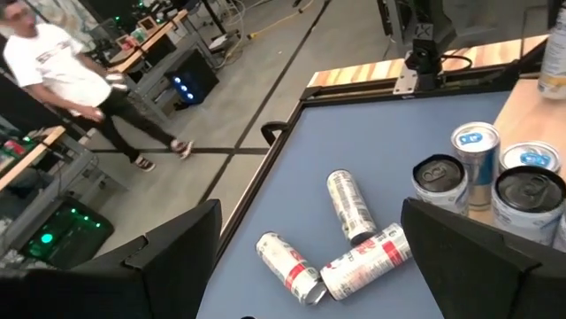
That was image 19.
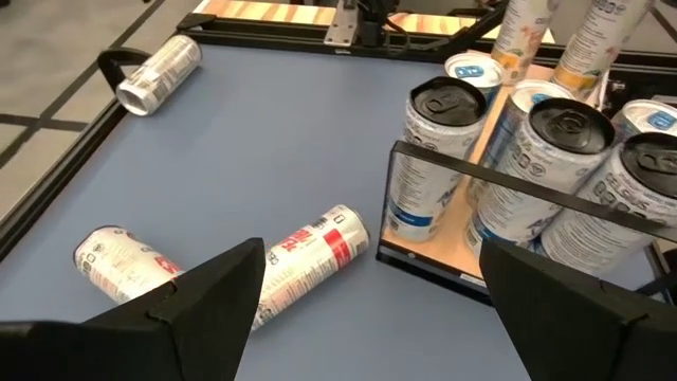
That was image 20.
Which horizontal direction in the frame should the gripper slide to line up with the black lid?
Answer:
right
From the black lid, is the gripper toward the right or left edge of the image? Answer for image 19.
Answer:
left
